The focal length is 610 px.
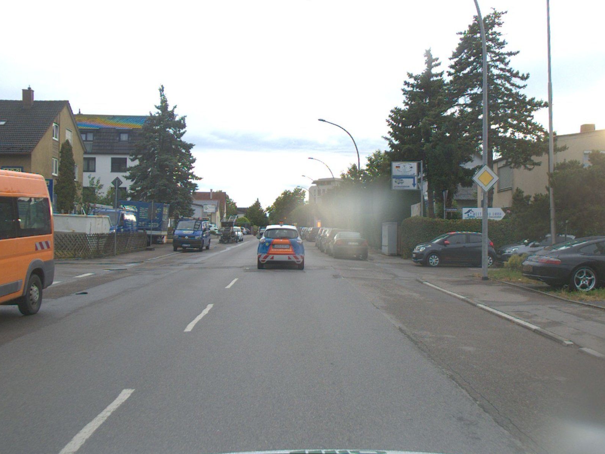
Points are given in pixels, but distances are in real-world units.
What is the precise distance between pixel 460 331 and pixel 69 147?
139ft

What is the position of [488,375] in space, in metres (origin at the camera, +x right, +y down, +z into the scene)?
(1.99, 1.51, 6.52)

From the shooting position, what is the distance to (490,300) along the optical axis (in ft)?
43.1

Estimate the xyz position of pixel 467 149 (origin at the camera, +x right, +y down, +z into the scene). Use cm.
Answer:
(820, -369, 3031)

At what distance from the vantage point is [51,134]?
46.6 m

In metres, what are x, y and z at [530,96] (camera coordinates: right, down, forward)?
(11.40, -6.20, 30.41)

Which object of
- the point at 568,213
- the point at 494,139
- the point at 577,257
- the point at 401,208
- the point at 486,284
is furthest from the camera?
the point at 401,208

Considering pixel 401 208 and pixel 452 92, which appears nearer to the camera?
pixel 452 92

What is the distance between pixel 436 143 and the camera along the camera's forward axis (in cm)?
3159

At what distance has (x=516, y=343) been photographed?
334 inches

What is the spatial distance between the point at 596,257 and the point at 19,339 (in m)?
12.3

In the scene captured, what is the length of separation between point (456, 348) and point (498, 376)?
149 cm

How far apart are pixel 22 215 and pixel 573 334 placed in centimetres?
924

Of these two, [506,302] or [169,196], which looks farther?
[169,196]

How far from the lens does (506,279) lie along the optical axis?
1731 centimetres

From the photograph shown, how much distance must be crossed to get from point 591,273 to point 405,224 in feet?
51.5

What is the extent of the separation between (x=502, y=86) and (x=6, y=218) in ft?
88.1

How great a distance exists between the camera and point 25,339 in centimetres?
864

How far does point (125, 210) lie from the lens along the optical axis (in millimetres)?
37868

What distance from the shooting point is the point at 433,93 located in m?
38.3

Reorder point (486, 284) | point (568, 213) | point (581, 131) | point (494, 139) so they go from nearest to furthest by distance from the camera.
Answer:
point (486, 284)
point (568, 213)
point (494, 139)
point (581, 131)

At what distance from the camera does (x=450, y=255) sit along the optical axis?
85.4ft

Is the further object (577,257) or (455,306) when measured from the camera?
(577,257)
